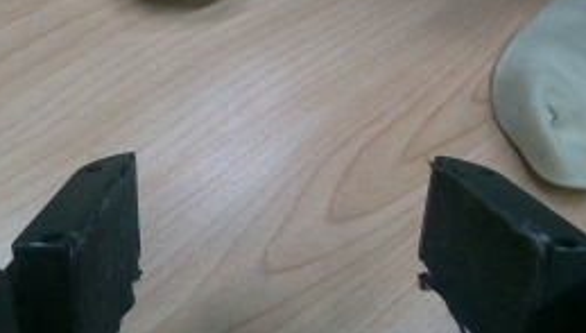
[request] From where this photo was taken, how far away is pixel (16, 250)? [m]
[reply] about 0.062 metres
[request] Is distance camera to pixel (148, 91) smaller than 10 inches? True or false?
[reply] true
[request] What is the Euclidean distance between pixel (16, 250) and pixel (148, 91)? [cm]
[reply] about 11.1 centimetres
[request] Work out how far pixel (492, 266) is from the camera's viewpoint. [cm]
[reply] about 8.2 centimetres
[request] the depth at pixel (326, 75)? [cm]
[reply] about 19.2 centimetres
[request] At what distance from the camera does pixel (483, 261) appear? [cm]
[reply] about 8.4 centimetres
